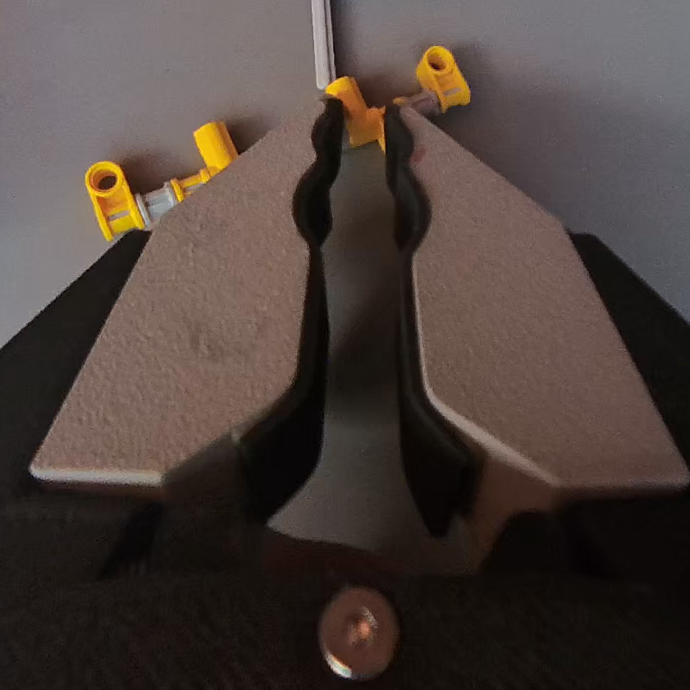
[request] For the log: distance between the thin grey axle at pixel (322, 26) and pixel (41, 63)?
[reply] Roughly 0.064 m
[request] How far away from the viewer does the thin grey axle at pixel (322, 26) sit?
[reply] Roughly 0.145 m
[request] Any idea how far pixel (369, 217) is from pixel (230, 367)?
[reply] Roughly 0.082 m
[request] Which is at a greater distance from the camera, pixel (69, 129) or pixel (230, 367)?
[reply] Pixel (69, 129)
[request] So how far away from us is pixel (41, 63) in this picture?
[reply] Roughly 0.139 m
